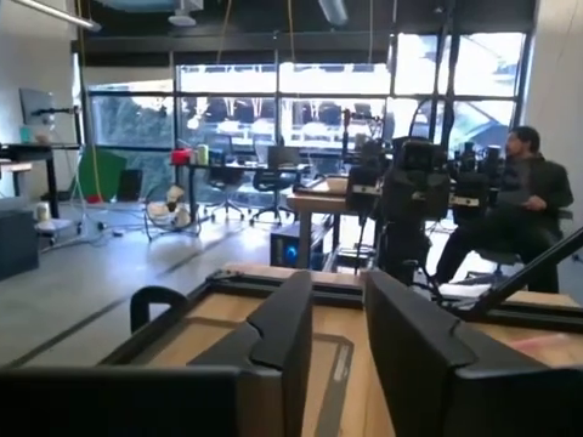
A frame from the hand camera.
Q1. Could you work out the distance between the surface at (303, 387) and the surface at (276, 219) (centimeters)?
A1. 489.5 cm

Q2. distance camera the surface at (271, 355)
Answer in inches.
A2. 2.4 in

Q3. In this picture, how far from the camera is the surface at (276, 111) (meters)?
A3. 4.840 m

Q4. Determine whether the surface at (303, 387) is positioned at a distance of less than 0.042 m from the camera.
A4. Nope

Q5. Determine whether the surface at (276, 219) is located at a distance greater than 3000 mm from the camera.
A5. Yep

